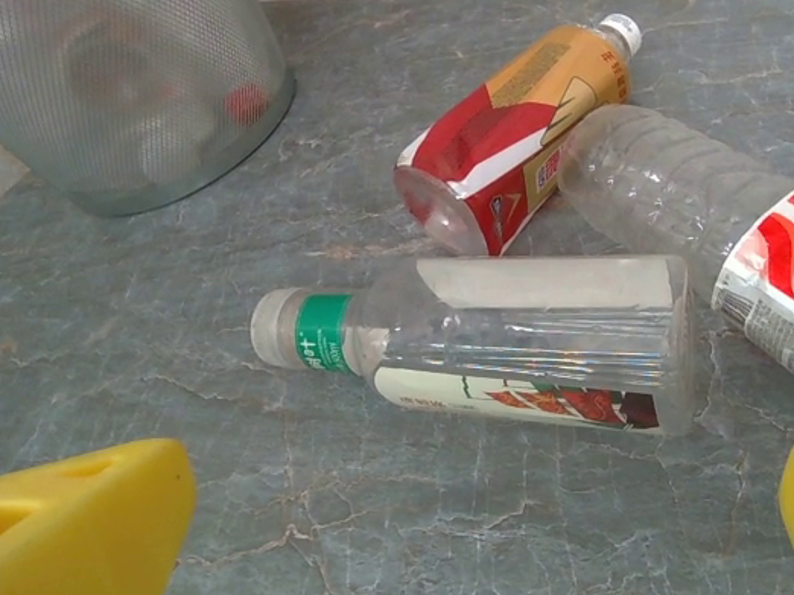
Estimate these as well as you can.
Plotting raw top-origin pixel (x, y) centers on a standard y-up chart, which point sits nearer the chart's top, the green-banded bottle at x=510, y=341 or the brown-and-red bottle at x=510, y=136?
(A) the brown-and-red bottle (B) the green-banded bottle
(B) the green-banded bottle
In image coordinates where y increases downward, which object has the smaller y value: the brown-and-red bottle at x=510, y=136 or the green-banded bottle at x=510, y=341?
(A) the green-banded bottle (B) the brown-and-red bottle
(B) the brown-and-red bottle
